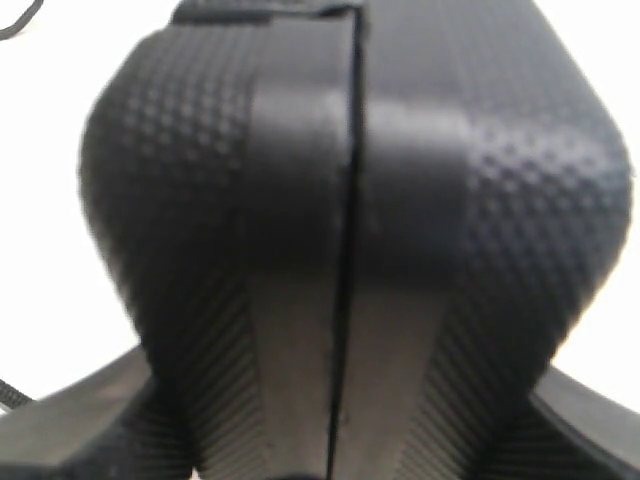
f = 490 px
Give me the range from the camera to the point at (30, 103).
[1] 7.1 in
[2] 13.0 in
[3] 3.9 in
2
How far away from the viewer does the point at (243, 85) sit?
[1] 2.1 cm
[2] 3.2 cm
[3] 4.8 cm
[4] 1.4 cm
3
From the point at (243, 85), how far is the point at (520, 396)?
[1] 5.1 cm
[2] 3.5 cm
1
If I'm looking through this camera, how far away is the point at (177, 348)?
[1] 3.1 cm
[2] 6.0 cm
2
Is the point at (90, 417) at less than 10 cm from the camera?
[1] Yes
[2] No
1
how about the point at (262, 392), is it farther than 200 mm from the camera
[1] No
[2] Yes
1
